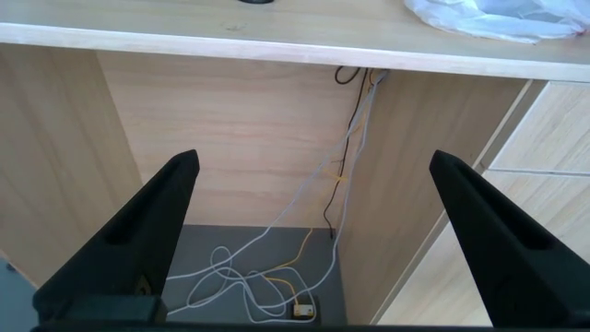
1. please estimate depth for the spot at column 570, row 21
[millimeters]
336 millimeters
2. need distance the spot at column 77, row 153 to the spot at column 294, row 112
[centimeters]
56.4 centimeters
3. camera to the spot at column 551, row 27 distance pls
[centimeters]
32.9 centimeters
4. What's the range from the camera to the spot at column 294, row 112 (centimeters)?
91.5 centimeters
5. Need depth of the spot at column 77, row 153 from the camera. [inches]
28.7 inches
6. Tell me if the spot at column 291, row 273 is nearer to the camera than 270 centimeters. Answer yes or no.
yes
